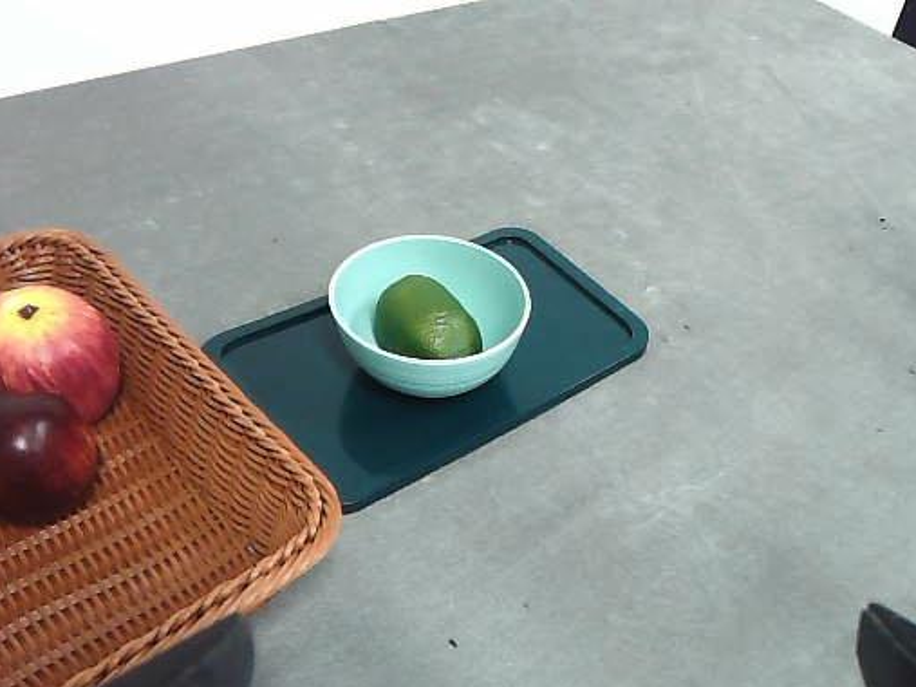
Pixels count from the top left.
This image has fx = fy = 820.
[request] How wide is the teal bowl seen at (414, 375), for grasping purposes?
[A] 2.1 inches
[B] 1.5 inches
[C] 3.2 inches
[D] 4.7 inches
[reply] D
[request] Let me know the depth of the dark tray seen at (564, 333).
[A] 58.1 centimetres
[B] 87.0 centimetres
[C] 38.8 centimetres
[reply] A
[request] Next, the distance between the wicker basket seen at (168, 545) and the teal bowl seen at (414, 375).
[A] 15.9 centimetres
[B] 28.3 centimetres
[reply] A
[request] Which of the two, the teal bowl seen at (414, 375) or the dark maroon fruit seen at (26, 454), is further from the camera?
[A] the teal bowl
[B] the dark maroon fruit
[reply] A
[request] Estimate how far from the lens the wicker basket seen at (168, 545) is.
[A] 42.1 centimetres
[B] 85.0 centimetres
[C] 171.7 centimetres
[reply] A
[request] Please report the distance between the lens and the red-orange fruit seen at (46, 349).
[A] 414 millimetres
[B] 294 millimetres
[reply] A
